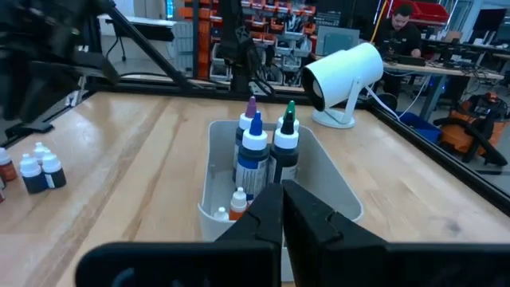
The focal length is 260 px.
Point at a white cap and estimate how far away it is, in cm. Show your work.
Pixel: (29, 166)
Edges: (30, 157), (30, 177)
Size in pixels = 177 − 157 = 20 px
True size ≈ 2.3 cm
Distance from the camera = focal length × true size / size in pixels = 260 × 2.3 / 20 = 29.9 cm
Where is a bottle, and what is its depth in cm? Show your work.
Pixel: (253, 150)
Edges: (238, 155), (267, 158)
Size in pixels = √((267 − 238)² + (158 − 155)²) = 29 px
True size ≈ 3.3 cm
Distance from the camera = focal length × true size / size in pixels = 260 × 3.3 / 29 = 29.6 cm
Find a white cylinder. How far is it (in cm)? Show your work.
Pixel: (330, 74)
Edges: (333, 53), (350, 89)
Size in pixels = √((350 − 333)² + (89 − 53)²) = 40 px
True size ≈ 8.6 cm
Distance from the camera = focal length × true size / size in pixels = 260 × 8.6 / 40 = 55.9 cm
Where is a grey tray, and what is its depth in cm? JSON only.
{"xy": [319, 176], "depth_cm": 31.6}
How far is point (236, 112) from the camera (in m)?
0.611
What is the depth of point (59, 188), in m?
0.318
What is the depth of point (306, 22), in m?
2.114
